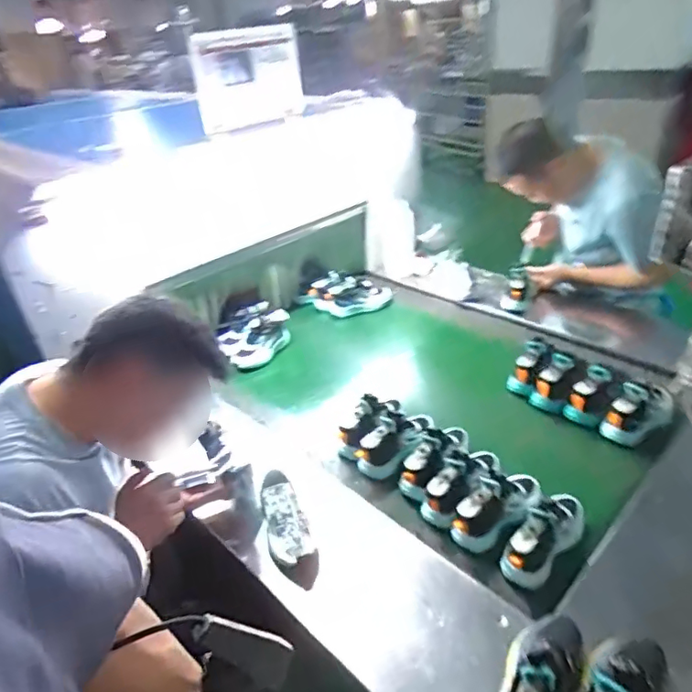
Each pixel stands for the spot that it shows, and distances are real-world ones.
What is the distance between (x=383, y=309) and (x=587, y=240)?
635mm

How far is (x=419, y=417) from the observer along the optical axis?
118.2 cm

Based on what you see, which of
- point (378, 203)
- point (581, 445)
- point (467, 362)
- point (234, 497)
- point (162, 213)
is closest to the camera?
point (234, 497)

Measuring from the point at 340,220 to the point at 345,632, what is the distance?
1.23 meters

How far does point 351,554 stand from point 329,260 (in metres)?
1.05

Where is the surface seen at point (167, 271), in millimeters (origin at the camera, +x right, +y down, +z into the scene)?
(-461, -193, 1363)

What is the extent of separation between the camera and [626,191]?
54.40 inches

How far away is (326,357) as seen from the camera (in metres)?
1.63

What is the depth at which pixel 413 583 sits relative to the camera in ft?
2.95

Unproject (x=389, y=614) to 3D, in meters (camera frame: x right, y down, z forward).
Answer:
(0.072, 0.444, 0.870)

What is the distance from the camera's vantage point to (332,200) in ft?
5.55

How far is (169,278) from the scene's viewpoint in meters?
1.37

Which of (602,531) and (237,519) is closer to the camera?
(602,531)

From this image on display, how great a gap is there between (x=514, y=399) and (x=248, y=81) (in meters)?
1.04

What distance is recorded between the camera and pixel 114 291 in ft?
4.19

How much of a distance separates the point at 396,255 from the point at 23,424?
143.2 centimetres

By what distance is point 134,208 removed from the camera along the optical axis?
1.30m

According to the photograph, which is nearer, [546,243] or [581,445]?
[581,445]

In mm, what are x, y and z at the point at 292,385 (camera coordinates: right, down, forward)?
(-165, 123, 1620)

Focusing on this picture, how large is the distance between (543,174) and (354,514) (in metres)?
1.06

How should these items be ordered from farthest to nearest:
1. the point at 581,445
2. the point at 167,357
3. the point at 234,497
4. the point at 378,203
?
the point at 378,203, the point at 581,445, the point at 234,497, the point at 167,357

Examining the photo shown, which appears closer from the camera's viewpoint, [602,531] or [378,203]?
[602,531]

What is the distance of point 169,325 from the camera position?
0.90 metres
